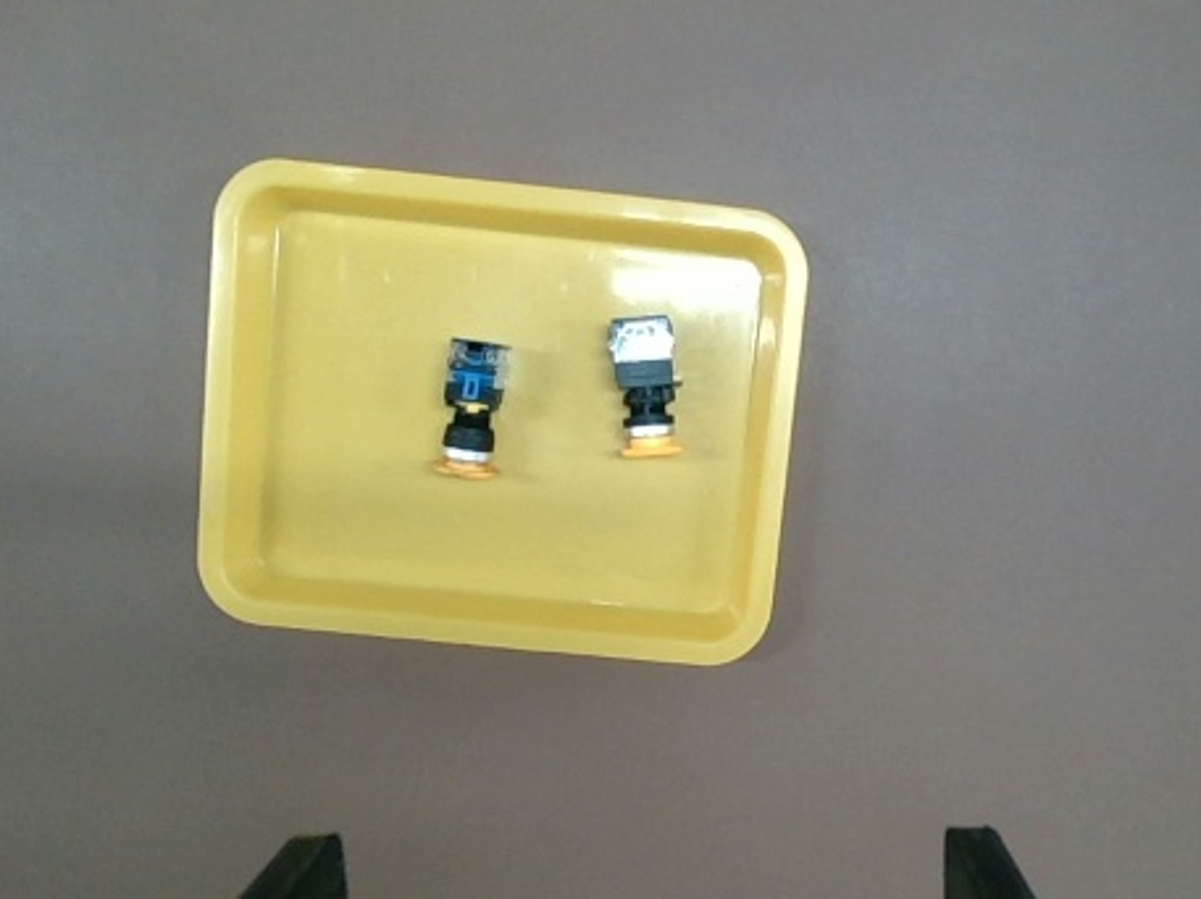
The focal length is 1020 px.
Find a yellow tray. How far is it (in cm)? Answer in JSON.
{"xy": [348, 269], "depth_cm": 59.0}
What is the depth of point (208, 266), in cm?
58.7
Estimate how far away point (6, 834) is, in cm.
61.9
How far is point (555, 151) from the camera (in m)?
0.584
